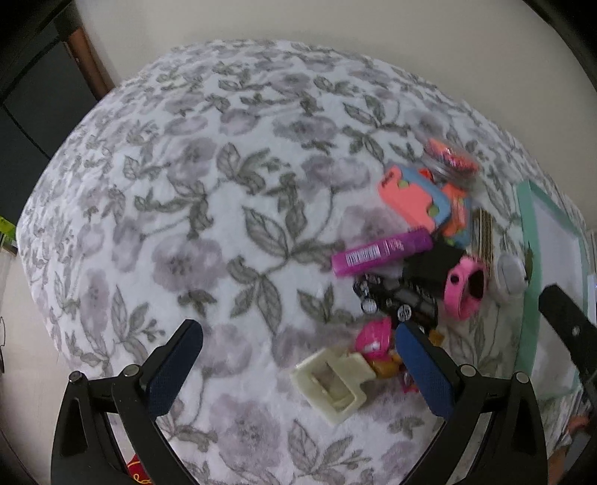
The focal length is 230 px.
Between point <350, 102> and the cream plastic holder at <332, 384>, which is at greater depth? point <350, 102>
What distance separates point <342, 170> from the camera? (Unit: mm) 211
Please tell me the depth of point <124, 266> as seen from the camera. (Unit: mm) 182
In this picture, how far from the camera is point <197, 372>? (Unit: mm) 156
